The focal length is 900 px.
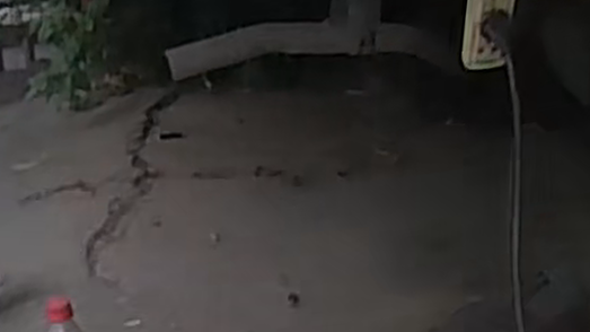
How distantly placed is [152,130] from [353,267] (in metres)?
1.243

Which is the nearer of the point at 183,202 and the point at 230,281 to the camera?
the point at 230,281

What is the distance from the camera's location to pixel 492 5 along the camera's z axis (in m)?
0.981

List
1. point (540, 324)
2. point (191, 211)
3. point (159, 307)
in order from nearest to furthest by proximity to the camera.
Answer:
1. point (540, 324)
2. point (159, 307)
3. point (191, 211)

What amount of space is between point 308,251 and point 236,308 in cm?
33.4

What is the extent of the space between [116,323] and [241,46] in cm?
56.2

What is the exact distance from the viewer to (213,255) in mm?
1964

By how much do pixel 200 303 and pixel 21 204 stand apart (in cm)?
84.3

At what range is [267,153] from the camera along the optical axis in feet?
8.767

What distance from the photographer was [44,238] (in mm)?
2058

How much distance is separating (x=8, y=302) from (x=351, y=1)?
91.0cm

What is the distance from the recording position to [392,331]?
5.258 feet

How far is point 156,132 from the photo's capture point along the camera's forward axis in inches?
115.12

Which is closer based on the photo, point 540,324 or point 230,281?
point 540,324

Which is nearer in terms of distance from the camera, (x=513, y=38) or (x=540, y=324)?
(x=540, y=324)

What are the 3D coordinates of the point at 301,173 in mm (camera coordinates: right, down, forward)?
(19, 22, 2577)

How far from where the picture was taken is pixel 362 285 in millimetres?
1768

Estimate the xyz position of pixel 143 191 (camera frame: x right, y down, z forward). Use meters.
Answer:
(-0.406, 0.069, 2.439)

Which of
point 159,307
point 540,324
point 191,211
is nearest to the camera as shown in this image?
point 540,324

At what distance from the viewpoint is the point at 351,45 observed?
1.770 metres

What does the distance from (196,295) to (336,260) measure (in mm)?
337

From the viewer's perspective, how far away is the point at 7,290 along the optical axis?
1.845m

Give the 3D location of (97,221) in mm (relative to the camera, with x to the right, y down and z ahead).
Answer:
(-474, 135, 2178)
